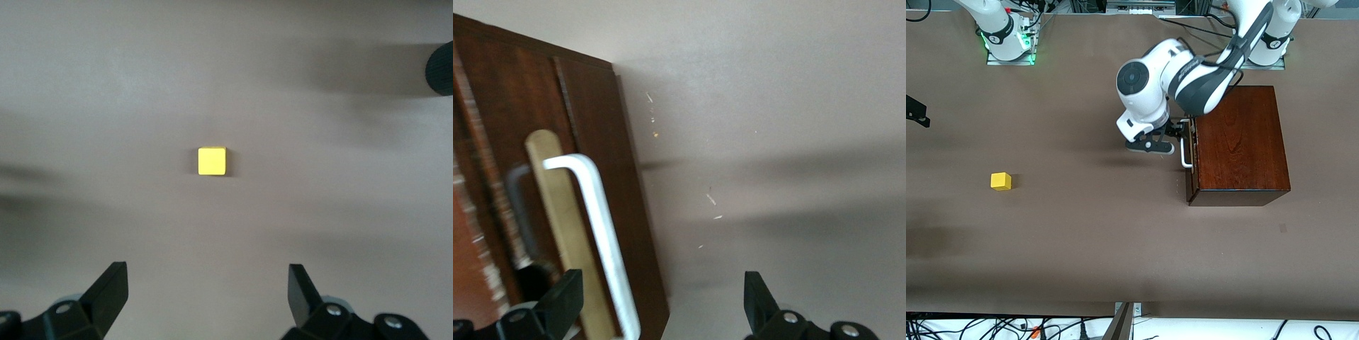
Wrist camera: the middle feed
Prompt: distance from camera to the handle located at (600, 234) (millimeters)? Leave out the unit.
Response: 192

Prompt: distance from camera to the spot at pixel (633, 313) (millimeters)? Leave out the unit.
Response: 211

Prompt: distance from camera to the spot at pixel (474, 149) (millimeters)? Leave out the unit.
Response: 147

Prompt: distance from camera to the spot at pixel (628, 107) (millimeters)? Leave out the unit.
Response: 336

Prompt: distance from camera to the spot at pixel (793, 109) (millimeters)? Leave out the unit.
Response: 291

